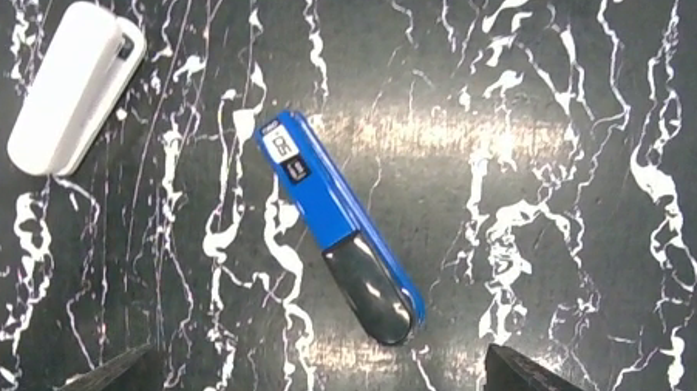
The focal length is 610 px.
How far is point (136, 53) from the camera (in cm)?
37.1
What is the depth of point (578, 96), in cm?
35.0
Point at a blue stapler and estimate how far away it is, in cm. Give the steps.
Position in the image: (373, 280)
Opposite edges: (269, 122), (407, 335)
Span in pixels = √((407 − 269)² + (335 − 122)²) = 254 px
Real span ≈ 14.0 cm
Distance = focal length × real span / span in pixels = 610 × 14.0 / 254 = 33.6 cm
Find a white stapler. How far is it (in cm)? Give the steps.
Position in the image: (95, 56)
Opposite edges: (34, 173), (113, 15)
Span in pixels = √((113 − 34)² + (173 − 15)²) = 177 px
Real span ≈ 10.2 cm
Distance = focal length × real span / span in pixels = 610 × 10.2 / 177 = 35.2 cm
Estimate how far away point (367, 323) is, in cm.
32.1
